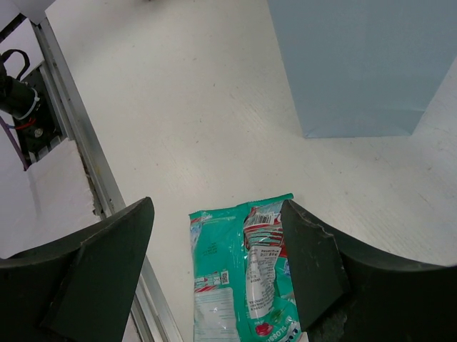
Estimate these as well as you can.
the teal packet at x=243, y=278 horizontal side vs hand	right
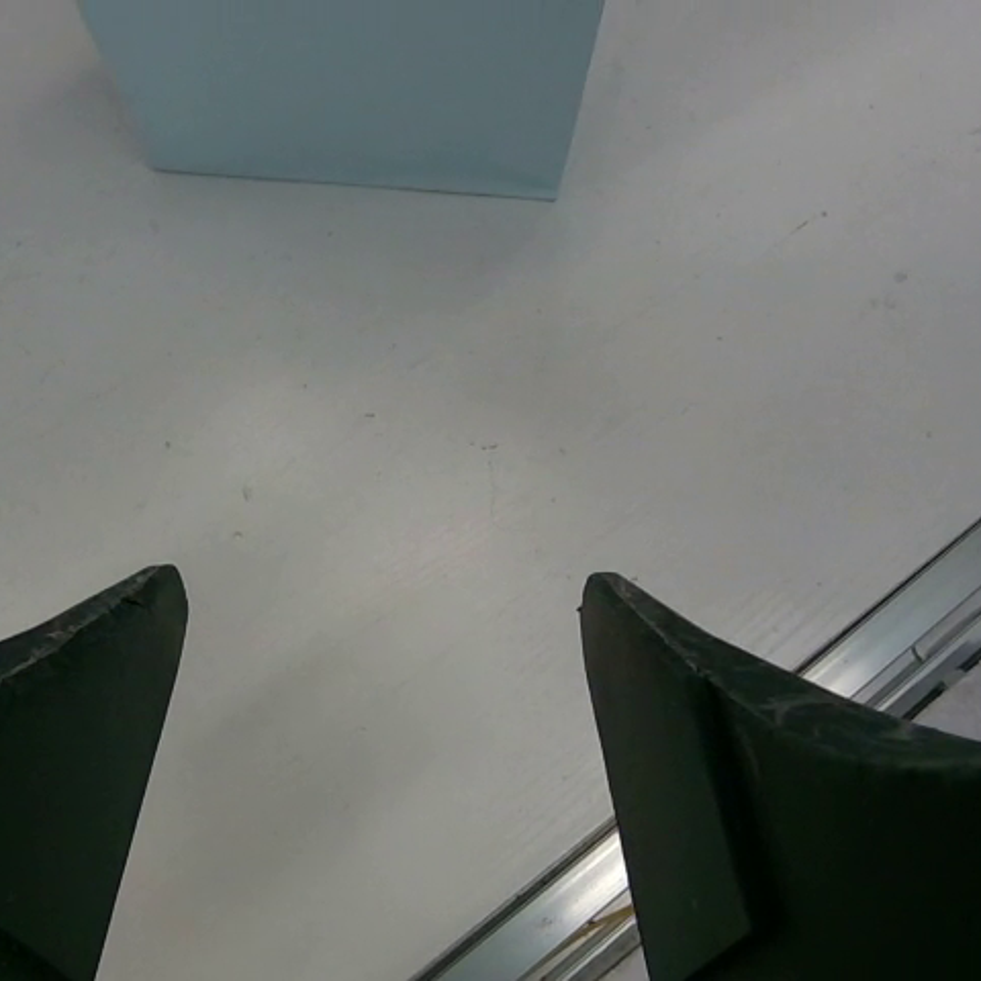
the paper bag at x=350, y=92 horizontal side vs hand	left
